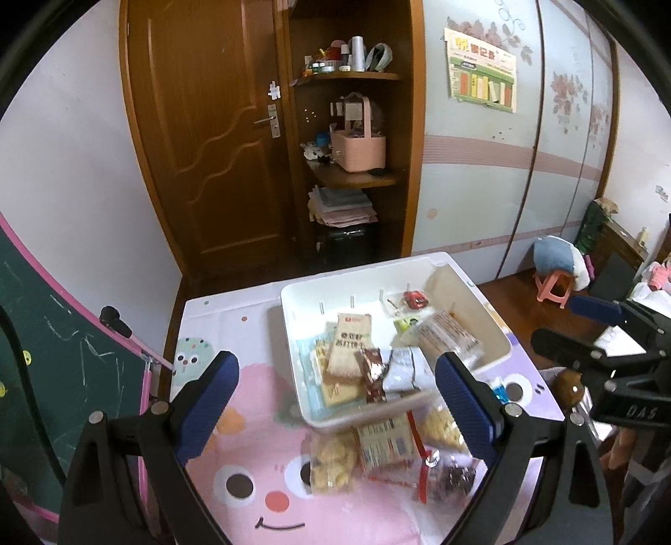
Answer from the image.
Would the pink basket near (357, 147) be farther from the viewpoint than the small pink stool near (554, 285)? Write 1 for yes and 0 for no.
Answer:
0
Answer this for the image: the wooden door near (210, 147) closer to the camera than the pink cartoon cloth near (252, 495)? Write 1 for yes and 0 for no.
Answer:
0
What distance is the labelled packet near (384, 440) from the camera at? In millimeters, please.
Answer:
279mm
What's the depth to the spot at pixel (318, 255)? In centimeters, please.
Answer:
152.9cm
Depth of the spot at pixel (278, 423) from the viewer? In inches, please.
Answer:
13.5in
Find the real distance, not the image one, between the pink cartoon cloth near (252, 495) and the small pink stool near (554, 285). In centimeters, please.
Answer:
199.4cm
